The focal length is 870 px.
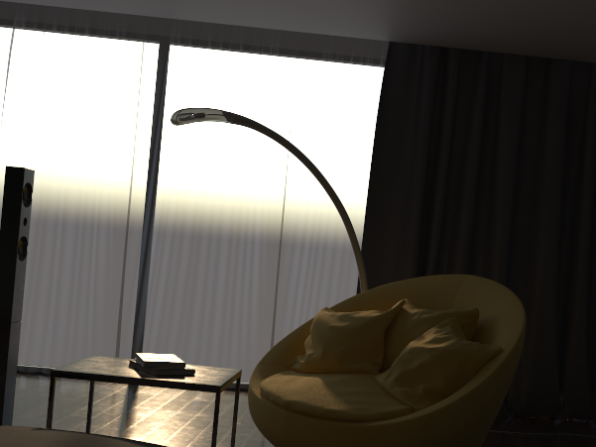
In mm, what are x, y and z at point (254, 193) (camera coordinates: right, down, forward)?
(-309, -211, 6298)

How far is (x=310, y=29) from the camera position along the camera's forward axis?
5.77 m

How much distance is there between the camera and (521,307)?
409 cm

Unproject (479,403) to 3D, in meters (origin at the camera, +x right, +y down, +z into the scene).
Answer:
(0.77, 0.77, 3.63)

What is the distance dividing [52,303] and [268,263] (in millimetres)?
1562

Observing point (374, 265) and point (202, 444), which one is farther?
point (374, 265)

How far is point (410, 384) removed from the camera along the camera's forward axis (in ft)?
12.8

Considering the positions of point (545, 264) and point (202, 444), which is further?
point (545, 264)

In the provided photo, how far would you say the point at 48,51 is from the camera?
6.33 metres

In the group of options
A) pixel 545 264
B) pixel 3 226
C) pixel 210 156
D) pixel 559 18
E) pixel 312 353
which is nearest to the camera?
pixel 3 226

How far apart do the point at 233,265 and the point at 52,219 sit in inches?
52.3

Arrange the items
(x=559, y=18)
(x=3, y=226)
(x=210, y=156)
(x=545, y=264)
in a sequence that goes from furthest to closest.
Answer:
(x=210, y=156)
(x=545, y=264)
(x=559, y=18)
(x=3, y=226)

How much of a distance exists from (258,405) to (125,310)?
7.72ft

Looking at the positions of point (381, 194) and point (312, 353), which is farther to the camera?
point (381, 194)

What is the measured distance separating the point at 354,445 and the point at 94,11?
401cm

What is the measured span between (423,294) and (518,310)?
75cm

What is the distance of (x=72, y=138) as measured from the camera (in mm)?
6304

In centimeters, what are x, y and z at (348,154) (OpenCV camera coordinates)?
(37, -50, 631)

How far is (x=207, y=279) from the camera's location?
20.8ft

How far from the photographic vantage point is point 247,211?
6364 millimetres

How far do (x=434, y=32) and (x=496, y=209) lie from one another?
4.26 ft

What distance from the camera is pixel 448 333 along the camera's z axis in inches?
159

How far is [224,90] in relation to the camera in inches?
252
